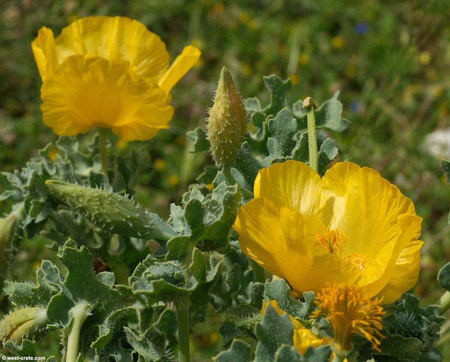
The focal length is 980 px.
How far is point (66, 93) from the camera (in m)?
0.452
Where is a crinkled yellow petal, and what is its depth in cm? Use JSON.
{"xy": [103, 99], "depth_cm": 45.7}
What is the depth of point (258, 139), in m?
0.472
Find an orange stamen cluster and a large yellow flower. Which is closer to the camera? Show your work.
Orange stamen cluster: pixel (350, 315), depth ≈ 35.3 cm
Large yellow flower: pixel (333, 229), depth ≈ 39.7 cm
Depths: 35.3 < 39.7
Answer: orange stamen cluster
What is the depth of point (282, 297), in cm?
38.6
